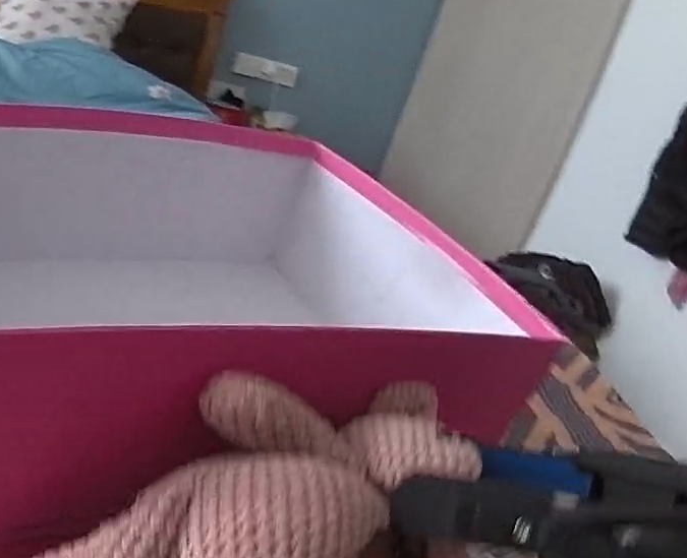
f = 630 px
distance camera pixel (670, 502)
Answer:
188mm.
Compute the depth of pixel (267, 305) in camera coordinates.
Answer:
425mm.
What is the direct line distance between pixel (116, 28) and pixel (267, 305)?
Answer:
1759mm.
